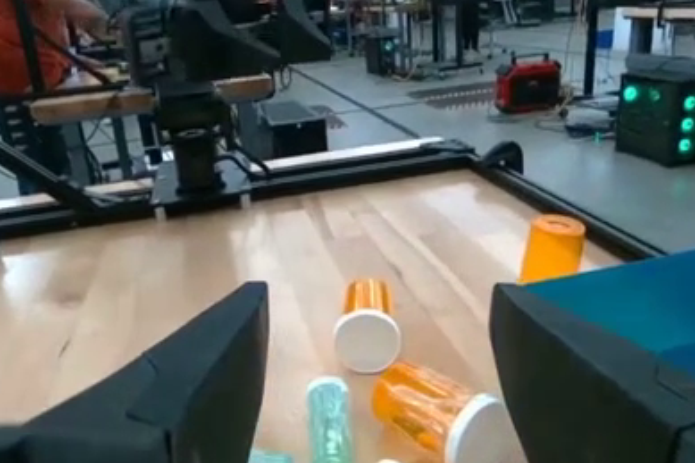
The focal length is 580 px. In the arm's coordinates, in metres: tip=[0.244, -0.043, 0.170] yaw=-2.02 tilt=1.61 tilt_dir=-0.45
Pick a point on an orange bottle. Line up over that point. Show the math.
Orange bottle: at (451, 419)
Where the gripper would land: below the image
Offset right in the image ~ 0.037 m
Offset up in the image ~ 0.150 m
Image right, in the arm's axes = (cos(yaw), sin(yaw)) = (cos(-2.02), sin(-2.02)) = (-0.434, -0.901)
Image up, in the arm's axes = (-sin(yaw), cos(yaw)) = (0.901, -0.434)
Move = offset right * image right + offset up * image up = 0.037 * (-0.434, -0.901) + 0.150 * (0.901, -0.434) = (0.119, -0.098) m
Target = tip + move = (0.244, -0.043) + (0.119, -0.098) = (0.363, -0.141) m
Length of the move = sqrt(0.119**2 + (-0.098)**2) = 0.154 m
Lined up already (within 0.02 m)? 0.154 >= 0.02, so no
